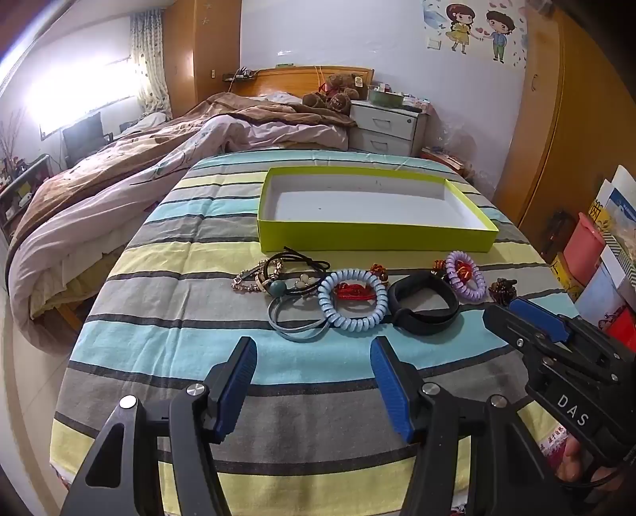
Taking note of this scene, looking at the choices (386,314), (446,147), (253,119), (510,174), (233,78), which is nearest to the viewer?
(386,314)

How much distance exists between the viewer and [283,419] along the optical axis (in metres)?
0.12

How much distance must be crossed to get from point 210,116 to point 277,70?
28.81 inches

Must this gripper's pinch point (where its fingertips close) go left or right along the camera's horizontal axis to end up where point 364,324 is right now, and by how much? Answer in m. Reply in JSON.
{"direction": "right", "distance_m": 0.035}

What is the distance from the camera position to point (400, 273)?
0.726 feet

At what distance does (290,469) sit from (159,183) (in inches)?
28.06

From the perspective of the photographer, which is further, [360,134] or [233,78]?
[233,78]

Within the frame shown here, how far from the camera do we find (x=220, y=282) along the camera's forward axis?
201 millimetres

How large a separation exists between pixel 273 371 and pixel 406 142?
1382mm

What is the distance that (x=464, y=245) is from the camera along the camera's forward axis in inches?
9.58

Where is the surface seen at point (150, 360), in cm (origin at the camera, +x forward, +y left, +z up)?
(13.9, 11.9, -6.0)

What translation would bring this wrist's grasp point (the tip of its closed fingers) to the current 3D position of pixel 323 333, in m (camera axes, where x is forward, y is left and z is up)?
(0.041, -0.006, -0.005)

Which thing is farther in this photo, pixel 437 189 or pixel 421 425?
pixel 437 189

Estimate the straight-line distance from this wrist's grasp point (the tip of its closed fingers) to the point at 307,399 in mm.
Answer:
40

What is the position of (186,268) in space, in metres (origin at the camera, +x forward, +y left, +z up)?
(0.209, 0.122, 0.009)

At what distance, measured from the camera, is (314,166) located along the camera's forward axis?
32.1 cm

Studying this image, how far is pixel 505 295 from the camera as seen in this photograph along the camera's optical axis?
0.19 meters

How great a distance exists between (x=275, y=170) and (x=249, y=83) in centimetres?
227.9

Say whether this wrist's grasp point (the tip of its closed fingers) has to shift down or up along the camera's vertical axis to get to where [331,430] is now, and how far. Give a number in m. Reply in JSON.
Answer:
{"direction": "down", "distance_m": 0.054}

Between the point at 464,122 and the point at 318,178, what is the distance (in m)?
1.59

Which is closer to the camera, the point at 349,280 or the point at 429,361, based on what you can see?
the point at 429,361

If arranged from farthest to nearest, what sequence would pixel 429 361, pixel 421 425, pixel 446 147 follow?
pixel 446 147, pixel 429 361, pixel 421 425

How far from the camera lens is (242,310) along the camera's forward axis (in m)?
0.18

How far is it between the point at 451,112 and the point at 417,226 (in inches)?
65.01

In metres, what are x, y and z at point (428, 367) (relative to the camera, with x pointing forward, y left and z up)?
(0.151, -0.080, -0.064)

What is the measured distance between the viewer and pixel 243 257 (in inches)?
8.84

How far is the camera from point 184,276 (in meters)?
0.20
